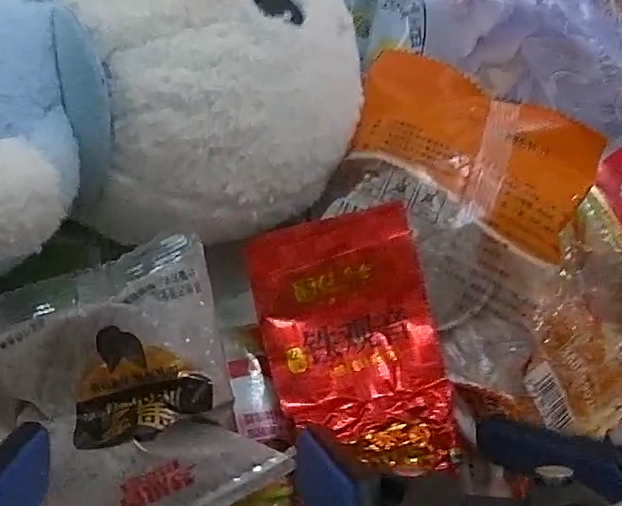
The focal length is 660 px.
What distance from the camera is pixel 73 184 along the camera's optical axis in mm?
170

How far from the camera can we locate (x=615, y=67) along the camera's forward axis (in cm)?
29.5

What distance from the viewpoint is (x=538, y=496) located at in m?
0.095

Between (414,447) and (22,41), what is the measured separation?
0.169 metres

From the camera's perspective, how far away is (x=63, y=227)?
0.233 metres

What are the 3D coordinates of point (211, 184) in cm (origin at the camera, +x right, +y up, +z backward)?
(-2.9, 2.0, -19.3)

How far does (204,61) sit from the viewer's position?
0.184m

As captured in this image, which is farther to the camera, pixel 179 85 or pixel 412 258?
pixel 412 258

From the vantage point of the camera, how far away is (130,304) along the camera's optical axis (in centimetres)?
17.7

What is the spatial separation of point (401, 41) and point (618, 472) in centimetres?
18.4

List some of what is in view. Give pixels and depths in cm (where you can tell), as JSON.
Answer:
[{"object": "clear grey-printed snack packet", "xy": [128, 401]}, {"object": "blue-and-white plush toy", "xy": [17, 116], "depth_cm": 16.0}]

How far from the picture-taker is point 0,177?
148mm

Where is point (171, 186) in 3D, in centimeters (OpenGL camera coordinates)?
(-4.0, 2.0, -19.0)

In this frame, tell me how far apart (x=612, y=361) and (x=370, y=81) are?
15.1cm

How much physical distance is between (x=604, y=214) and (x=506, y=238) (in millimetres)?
87

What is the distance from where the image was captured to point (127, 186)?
18.8cm

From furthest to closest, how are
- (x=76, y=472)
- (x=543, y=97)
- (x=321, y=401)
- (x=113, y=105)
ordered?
(x=543, y=97), (x=321, y=401), (x=113, y=105), (x=76, y=472)

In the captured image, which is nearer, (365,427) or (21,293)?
(21,293)
